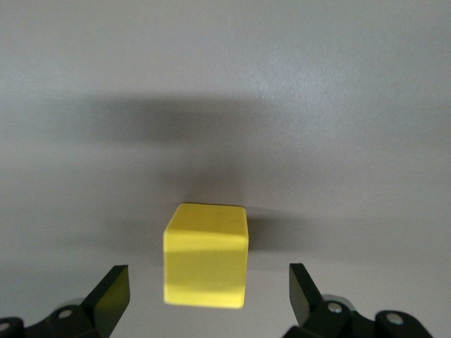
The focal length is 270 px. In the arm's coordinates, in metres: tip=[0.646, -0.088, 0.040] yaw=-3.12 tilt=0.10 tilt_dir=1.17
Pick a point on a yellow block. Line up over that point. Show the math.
Yellow block: pixel (206, 257)
Where the gripper would land: (209, 268)
Gap right in the image ≈ -0.002 m
Gap up in the image ≈ 0.007 m
Image right, in the arm's axes = (cos(yaw), sin(yaw)) = (cos(-3.12), sin(-3.12)) = (-1.000, -0.022)
Image up, in the arm's axes = (-sin(yaw), cos(yaw)) = (0.022, -1.000)
Move = gap right · image right + gap up · image up = -0.002 · (-1.000, -0.022) + 0.007 · (0.022, -1.000) = (0.002, -0.007) m
Goal = tip + move = (0.646, -0.088) + (0.002, -0.007) = (0.648, -0.095) m
Length of the move = √(0.002² + (-0.007)²) = 0.007 m
Lined up before moving (within 0.02 m)? 0.007 < 0.02, so yes
